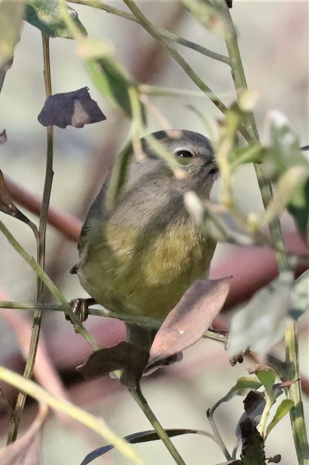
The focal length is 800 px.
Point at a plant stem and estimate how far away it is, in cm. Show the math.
Pixel: (40, 256)
Opposite edges: (12, 441), (48, 39)
Size in pixels = sqrt((48 - 12)^2 + (441 - 39)^2) = 404 px
Physical size ≈ 12.2 cm
Distance from the camera = focal length * physical size / size in pixels = 800 * 12.2 / 404 = 24.2 cm
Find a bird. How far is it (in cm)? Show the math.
Pixel: (149, 233)
Opposite edges: (127, 339), (186, 131)
Size in pixels = sqrt((186 - 127)^2 + (339 - 131)^2) = 216 px
Physical size ≈ 8.7 cm
Distance from the camera = focal length * physical size / size in pixels = 800 * 8.7 / 216 = 32.2 cm
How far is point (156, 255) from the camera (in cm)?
31.6
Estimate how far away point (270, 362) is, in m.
0.211
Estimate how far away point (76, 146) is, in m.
0.450
